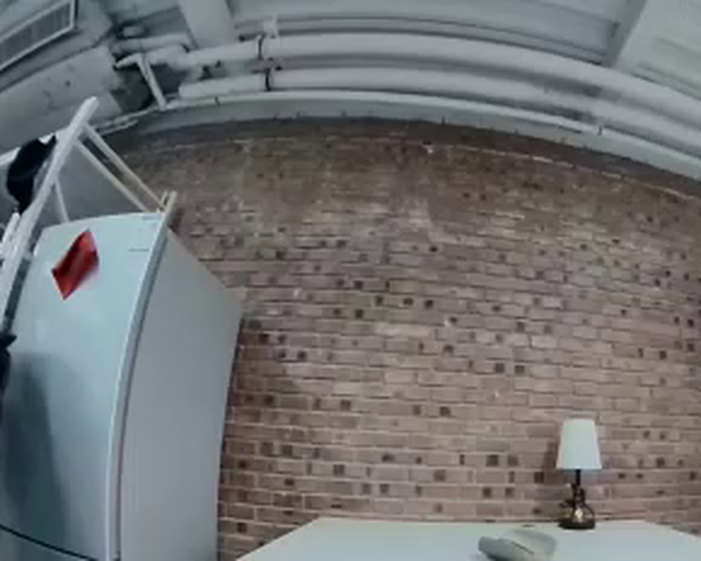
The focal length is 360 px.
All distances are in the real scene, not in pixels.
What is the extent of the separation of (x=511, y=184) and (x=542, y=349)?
2.570 feet

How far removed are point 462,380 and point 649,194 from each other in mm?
1380

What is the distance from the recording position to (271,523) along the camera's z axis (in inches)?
45.46

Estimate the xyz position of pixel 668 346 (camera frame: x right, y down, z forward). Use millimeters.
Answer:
(1297, 197, 1125)

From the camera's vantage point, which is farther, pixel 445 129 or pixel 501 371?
pixel 445 129

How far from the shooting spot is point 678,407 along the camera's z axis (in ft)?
3.29

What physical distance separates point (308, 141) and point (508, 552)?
1.85m

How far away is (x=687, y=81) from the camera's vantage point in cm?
118.3

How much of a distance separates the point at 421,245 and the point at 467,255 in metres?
0.19

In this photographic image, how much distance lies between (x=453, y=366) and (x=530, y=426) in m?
0.37

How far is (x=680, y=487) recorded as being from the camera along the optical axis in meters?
0.85

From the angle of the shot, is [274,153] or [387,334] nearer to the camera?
[387,334]

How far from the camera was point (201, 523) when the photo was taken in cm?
105.4

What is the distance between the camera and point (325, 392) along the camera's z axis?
1320 mm

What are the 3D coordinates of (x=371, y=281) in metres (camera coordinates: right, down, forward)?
(0.078, 0.004, 1.477)

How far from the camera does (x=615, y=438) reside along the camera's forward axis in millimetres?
1016

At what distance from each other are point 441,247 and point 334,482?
0.98m

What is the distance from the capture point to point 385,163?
1.73 meters

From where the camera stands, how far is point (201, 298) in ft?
3.91

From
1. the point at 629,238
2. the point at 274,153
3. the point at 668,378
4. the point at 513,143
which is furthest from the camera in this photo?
the point at 274,153

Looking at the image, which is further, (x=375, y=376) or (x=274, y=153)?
(x=274, y=153)

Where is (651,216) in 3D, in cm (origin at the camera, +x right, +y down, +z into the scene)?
(138.2, -42.1, 142.1)

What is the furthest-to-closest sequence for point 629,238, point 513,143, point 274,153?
point 274,153, point 513,143, point 629,238
